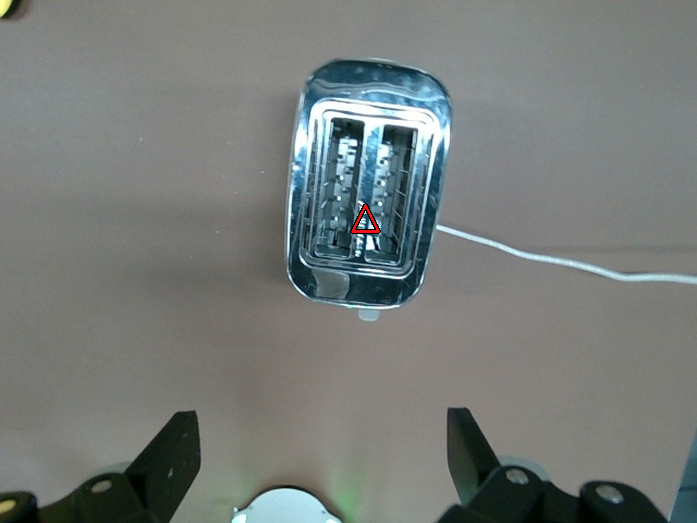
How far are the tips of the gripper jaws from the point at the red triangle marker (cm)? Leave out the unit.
28.8

